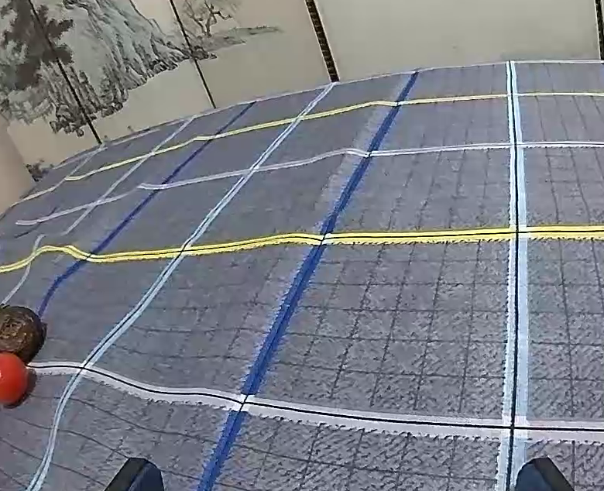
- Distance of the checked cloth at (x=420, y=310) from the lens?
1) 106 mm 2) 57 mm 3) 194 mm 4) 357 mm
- 3
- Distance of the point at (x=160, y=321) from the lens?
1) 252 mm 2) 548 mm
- 1
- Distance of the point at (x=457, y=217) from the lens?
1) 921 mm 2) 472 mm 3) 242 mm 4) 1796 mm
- 3
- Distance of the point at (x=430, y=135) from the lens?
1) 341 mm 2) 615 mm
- 1
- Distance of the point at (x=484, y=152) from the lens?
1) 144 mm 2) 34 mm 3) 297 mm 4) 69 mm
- 3
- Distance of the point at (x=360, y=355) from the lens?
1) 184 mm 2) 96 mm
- 1
